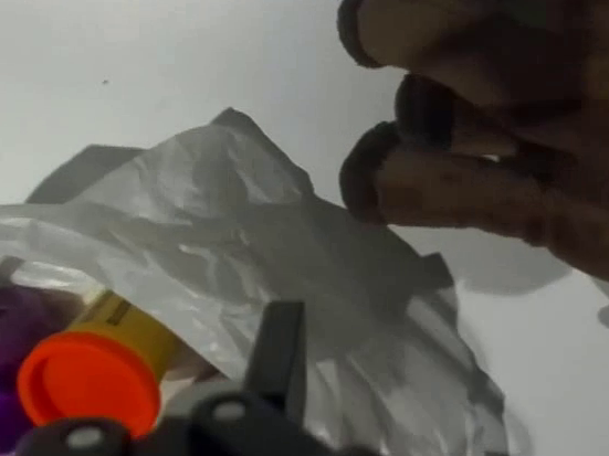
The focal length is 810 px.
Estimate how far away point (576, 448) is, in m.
0.352
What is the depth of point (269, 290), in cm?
25.8
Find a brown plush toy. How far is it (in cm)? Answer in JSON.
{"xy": [563, 144], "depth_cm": 21.4}
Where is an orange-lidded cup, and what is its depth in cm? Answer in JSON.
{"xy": [91, 370], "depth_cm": 29.1}
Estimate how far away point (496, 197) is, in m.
0.259
